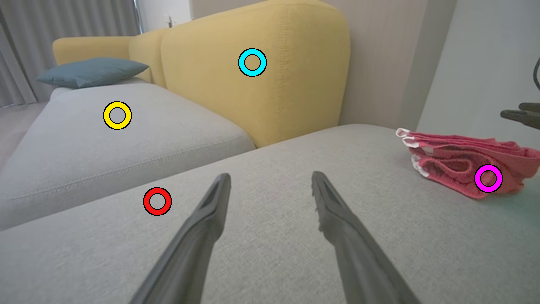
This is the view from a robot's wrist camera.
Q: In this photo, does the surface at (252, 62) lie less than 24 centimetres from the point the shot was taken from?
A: no
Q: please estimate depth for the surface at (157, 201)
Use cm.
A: 25.3
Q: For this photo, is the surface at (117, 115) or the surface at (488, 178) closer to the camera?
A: surface at (488, 178)
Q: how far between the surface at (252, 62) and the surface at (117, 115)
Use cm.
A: 42.1
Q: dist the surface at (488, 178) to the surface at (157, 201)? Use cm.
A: 41.5
